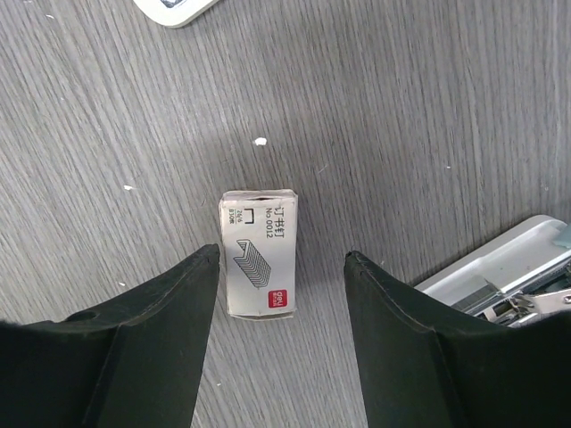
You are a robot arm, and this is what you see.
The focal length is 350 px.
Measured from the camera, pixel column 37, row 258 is 163 millimetres away.
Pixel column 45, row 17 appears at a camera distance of 131 millimetres.
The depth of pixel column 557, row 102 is 147 millimetres.
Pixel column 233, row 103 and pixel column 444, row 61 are 88 millimetres apart.
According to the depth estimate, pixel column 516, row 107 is 148 millimetres from the camera.
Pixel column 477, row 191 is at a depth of 159 millimetres.
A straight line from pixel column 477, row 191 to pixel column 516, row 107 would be 38 millimetres long.
